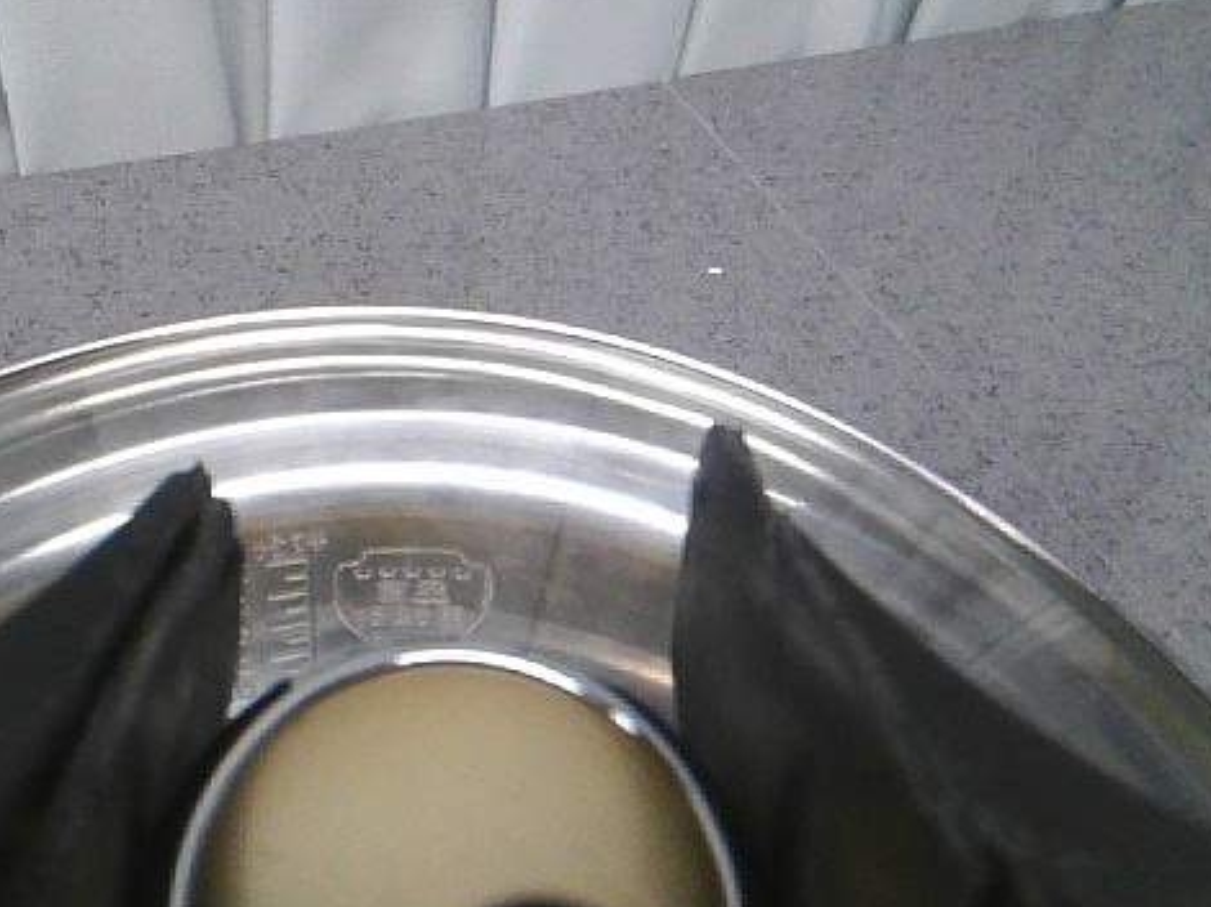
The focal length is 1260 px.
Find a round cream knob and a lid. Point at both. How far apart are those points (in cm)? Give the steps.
Round cream knob: at (457, 815), depth ≈ 9.3 cm
Lid: at (431, 416), depth ≈ 21.2 cm
Difference across the image ≈ 1.9 cm
Depth difference = 21.2 - 9.3 = 11.9 cm
Straight-line distance = √(difference across the image² + depth difference²) = √(1.9² + 11.9²) = 12.1 cm
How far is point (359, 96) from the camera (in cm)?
51.0
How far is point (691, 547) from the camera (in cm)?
12.5
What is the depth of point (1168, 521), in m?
0.386
